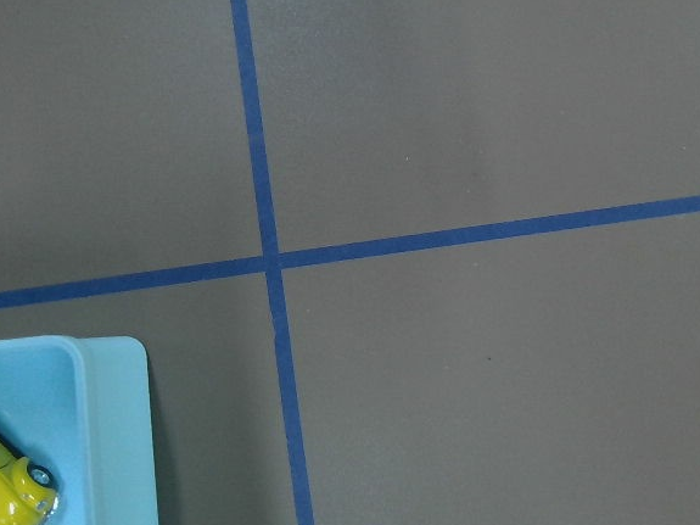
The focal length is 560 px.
the point at 621,239 camera distance ... 35 cm
the point at 584,284 distance from lens ... 35 cm
the point at 436,49 distance from lens ... 36 cm
estimated depth of the point at 470,357 ... 35 cm
camera depth of the point at 267,303 ... 35 cm
Euclidean the point at 584,284–the point at 436,49 ... 18 cm
the point at 627,128 distance from lens ... 36 cm
